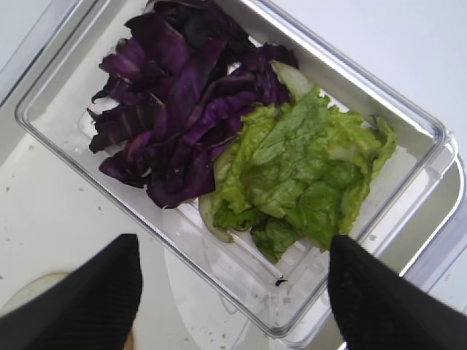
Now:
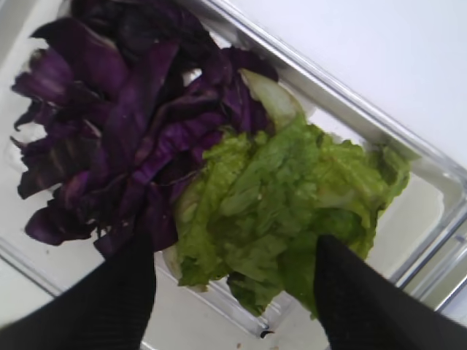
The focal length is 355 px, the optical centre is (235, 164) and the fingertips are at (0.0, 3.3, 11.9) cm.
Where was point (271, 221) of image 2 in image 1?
[291, 169]
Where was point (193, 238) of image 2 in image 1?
[228, 186]
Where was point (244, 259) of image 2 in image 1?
[268, 200]
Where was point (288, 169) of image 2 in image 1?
[306, 127]
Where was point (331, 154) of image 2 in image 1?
[338, 119]
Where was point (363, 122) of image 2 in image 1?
[363, 97]
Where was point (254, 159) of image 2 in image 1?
[280, 120]
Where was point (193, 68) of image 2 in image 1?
[234, 62]
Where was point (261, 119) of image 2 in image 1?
[284, 98]
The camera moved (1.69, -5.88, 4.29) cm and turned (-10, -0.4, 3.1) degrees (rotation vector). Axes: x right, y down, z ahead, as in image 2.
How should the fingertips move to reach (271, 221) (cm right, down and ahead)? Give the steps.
In image 1: (291, 169)
Lens distortion: small
Corrected for the turn = (291, 169) rotated by (10, 0.4, -3.1) degrees = (293, 103)
Shift in y = 103 - 221 = -118 px
Pixels from centre = 103 - 164 = -61 px
Depth = (focal length * move down - pixels from centre * move ahead) / shift = (355 * (-5.88) - (-61) * 4.29) / (-118) = (-2087.4 - (-261.69)) / (-118) = -1825.71 / (-118) = 15.5 cm
Right of the camera = (x - centre x) * depth / focal length = (271 - 235) * 15.5 / 355 = 1.6 cm
Down from the camera = (y - centre y) * depth / focal length = (221 - 164) * 15.5 / 355 = 2.5 cm
Offset = (right, down, depth) - fingertips = (1.6, 2.5, 15.5) - (0.0, 3.3, 11.9) = (1.6, -0.8, 3.6) cm
Between the fingers? no
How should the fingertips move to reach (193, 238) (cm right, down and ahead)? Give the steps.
In image 1: (228, 186)
Lens distortion: small
Corrected for the turn = (228, 186) rotated by (10, 0.4, -3.1) degrees = (230, 124)
Shift in y = 124 - 238 = -114 px
Pixels from centre = 124 - 164 = -40 px
Depth = (focal length * move down - pixels from centre * move ahead) / shift = (355 * (-5.88) - (-40) * 4.29) / (-114) = (-2087.4 - (-171.6)) / (-114) = -1915.8 / (-114) = 16.8 cm
Right of the camera = (x - centre x) * depth / focal length = (193 - 235) * 16.8 / 355 = -2.0 cm
Down from the camera = (y - centre y) * depth / focal length = (238 - 164) * 16.8 / 355 = 3.5 cm
Offset = (right, down, depth) - fingertips = (-2.0, 3.5, 16.8) - (0.0, 3.3, 11.9) = (-2.0, 0.2, 4.9) cm
Between the fingers? no
